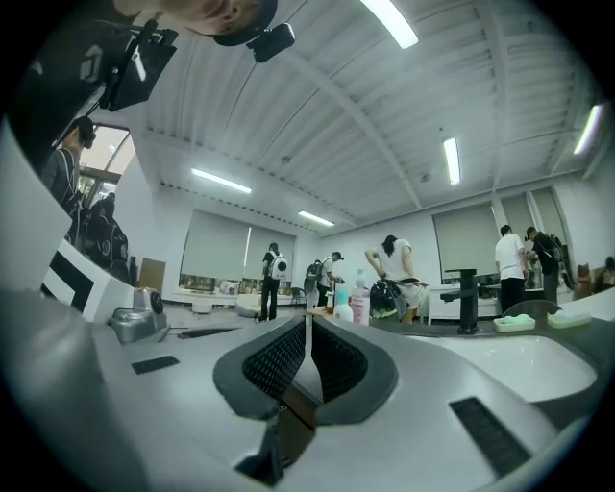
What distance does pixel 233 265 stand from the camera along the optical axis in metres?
3.931

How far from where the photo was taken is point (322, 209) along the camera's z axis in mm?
3570

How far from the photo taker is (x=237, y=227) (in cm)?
411.1

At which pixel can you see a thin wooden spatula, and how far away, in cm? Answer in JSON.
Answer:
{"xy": [306, 374], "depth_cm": 18.8}

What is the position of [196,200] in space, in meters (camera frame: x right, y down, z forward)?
(-3.081, -1.252, 3.310)

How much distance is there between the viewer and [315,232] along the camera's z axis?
585.7 centimetres

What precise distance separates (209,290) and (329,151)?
14.072ft

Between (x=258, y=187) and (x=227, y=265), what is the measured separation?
2.333 metres

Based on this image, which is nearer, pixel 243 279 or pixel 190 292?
pixel 190 292

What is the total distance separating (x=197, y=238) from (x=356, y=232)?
4723 mm

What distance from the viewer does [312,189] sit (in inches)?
123.41

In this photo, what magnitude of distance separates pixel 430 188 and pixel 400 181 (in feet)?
2.831

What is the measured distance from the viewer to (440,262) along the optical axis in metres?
2.682

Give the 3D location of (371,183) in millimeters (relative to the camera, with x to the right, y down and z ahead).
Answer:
(1300, -1304, 2736)

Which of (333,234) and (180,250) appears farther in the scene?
(333,234)

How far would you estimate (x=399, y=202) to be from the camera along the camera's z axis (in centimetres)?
327.9

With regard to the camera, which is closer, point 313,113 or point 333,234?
point 313,113

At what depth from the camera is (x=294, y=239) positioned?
5328 mm
